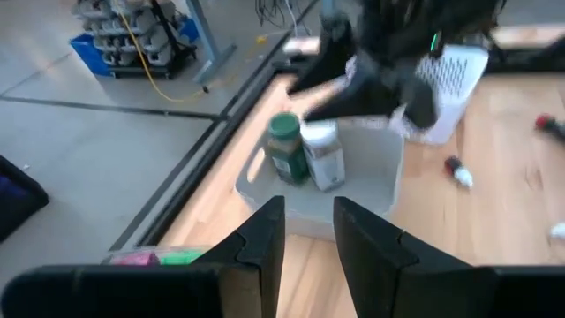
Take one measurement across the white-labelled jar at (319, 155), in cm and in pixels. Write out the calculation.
Actual size ≈ 4.8 cm
Endpoints: (306, 159), (342, 150)
Apparent size = √((342 − 306)² + (159 − 150)²) = 37 px
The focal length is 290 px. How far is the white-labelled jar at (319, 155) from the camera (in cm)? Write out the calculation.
Depth = focal length × actual size / apparent size = 290 × 4.8 / 37 = 37.6 cm
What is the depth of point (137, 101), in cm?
270.7
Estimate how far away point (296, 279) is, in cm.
34.2
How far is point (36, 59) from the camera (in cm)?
402.1
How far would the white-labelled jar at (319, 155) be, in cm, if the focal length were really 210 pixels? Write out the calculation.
Depth = focal length × actual size / apparent size = 210 × 4.8 / 37 = 27.2 cm
